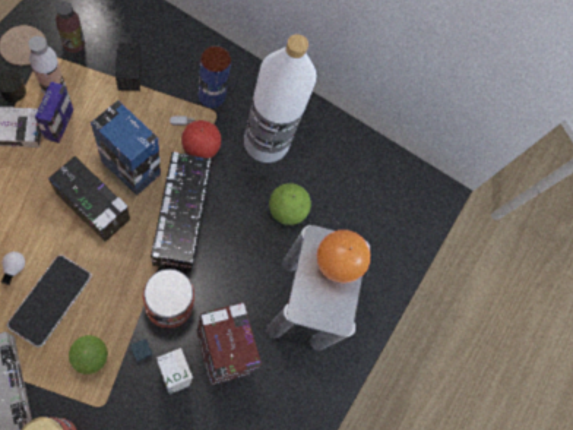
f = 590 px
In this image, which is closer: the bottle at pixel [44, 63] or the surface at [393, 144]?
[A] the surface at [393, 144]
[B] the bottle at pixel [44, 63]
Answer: B
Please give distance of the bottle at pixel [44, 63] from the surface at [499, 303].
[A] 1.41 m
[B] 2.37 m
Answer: A
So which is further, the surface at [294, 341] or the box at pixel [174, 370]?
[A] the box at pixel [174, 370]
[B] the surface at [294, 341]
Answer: B
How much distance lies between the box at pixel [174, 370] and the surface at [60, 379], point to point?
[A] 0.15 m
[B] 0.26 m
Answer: B
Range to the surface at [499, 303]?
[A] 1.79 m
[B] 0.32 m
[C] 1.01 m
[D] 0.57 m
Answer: A
